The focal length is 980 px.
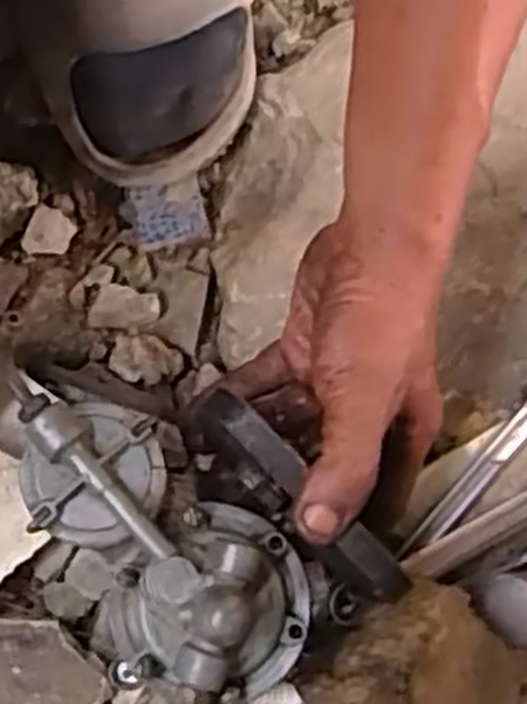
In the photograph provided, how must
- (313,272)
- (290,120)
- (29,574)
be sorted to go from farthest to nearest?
(290,120), (29,574), (313,272)

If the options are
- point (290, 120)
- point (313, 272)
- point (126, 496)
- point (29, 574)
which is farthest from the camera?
point (290, 120)

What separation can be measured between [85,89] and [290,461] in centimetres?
23.4

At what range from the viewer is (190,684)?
13.63 inches

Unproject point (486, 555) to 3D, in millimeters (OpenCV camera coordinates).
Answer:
(114, 105, 505)

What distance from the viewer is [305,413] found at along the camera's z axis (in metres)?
0.470

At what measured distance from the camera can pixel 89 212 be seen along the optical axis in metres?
0.536

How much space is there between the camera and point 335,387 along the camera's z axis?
383mm

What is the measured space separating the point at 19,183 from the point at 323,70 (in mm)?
177

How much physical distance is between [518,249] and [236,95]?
0.168 m

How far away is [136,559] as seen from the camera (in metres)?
0.376

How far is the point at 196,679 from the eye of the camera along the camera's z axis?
34.6cm

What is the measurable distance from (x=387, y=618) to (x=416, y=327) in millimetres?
131

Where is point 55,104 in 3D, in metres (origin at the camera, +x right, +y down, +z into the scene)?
(-0.109, -0.128, 0.509)

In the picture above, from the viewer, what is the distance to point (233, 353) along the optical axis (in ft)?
1.644

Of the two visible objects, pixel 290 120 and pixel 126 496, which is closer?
pixel 126 496

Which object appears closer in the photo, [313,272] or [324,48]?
[313,272]

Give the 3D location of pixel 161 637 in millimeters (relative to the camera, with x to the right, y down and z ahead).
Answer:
(-39, 108, 363)

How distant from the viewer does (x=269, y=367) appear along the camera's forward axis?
0.466 m

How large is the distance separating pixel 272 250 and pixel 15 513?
0.186 meters

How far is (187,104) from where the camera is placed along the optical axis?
50.4cm

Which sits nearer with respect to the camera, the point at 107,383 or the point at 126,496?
the point at 126,496

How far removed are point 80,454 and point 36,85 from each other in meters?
0.255
